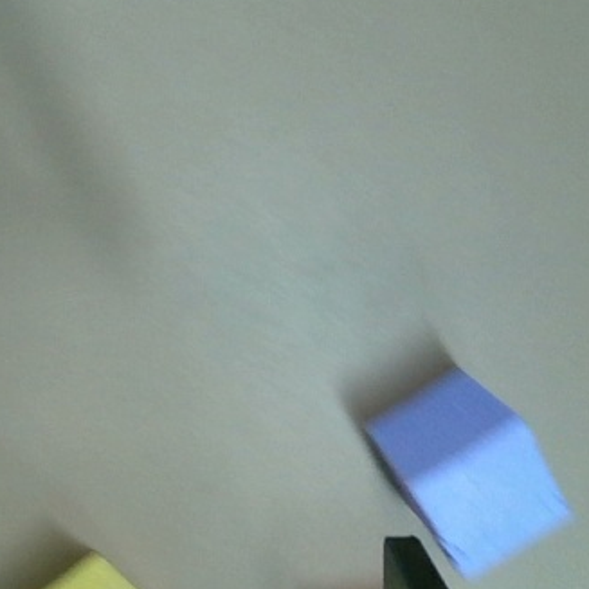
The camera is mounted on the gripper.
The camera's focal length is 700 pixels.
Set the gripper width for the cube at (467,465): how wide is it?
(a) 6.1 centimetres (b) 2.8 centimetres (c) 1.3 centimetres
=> a
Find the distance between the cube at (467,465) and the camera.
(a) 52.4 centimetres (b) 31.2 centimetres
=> b
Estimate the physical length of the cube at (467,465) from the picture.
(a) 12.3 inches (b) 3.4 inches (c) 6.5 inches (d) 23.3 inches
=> b
